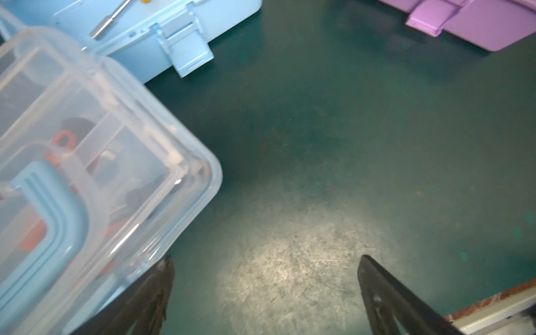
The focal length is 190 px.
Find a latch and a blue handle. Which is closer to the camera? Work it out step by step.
Latch: pixel (185, 45), depth ≈ 21.1 cm
Blue handle: pixel (56, 204), depth ≈ 10.6 cm
Compare the depths: 10.6 < 21.1
Closer: blue handle
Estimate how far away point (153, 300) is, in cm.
8.0
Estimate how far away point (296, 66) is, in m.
0.255
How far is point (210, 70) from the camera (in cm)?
24.8
